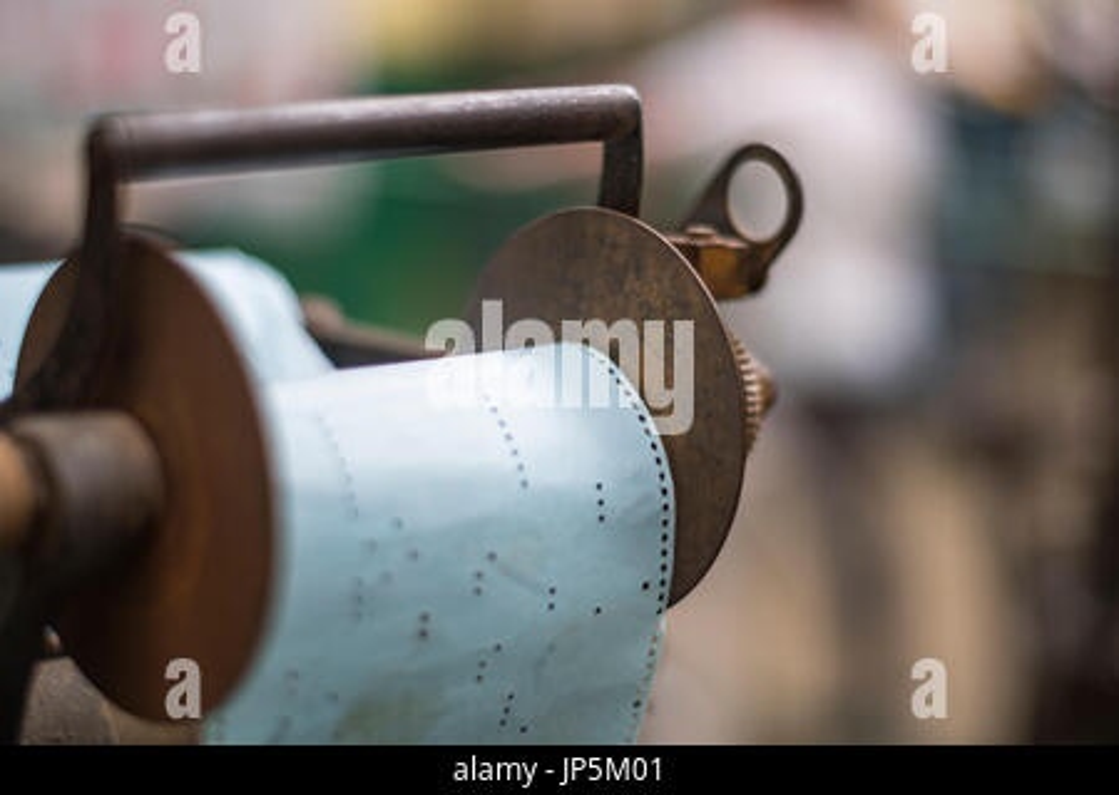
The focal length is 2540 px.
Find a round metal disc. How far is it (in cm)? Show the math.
Location: (202, 493)
Edge pixels: (152, 244), (167, 716)
Apparent span = √((167 − 152)² + (716 − 244)²) = 472 px
True span ≈ 8.9 cm
Depth = focal length × true span / apparent span = 2540 × 8.9 / 472 = 47.9 cm
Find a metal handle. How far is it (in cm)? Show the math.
Location: (376, 135)
Edge pixels: (93, 145), (640, 125)
Apparent span = √((640 − 93)² + (145 − 125)²) = 547 px
True span ≈ 11.1 cm
Depth = focal length × true span / apparent span = 2540 × 11.1 / 547 = 51.5 cm
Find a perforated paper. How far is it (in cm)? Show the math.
Location: (461, 560)
Edge pixels: (207, 724), (660, 445)
Apparent span = √((660 − 207)² + (724 − 445)²) = 532 px
True span ≈ 10.6 cm
Depth = focal length × true span / apparent span = 2540 × 10.6 / 532 = 50.6 cm
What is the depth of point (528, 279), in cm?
58.0
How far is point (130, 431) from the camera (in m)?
0.480
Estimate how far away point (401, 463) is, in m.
0.497
